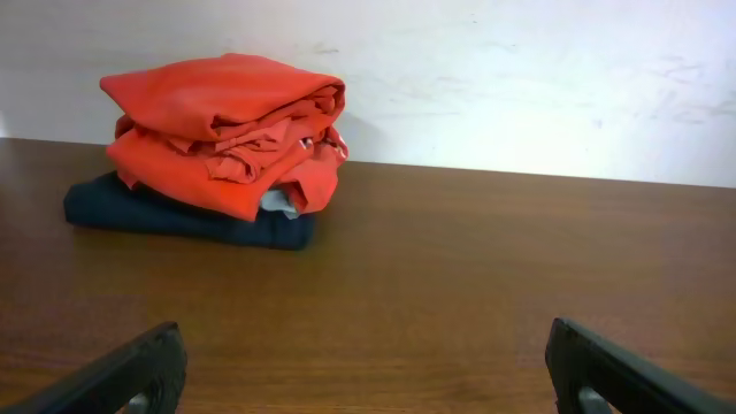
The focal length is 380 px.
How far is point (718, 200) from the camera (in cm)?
62.1
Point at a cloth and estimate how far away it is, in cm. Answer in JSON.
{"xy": [225, 133], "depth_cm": 34.3}
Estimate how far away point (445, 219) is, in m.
0.491
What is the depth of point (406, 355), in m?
0.300
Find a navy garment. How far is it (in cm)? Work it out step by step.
Pixel: (104, 206)
Opposite edges: (65, 195), (313, 225)
Size in pixels = √((313 − 65)² + (225 − 195)²) = 250 px
Actual size ≈ 27.3 cm
Depth = focal length × actual size / size in pixels = 380 × 27.3 / 250 = 41.5 cm
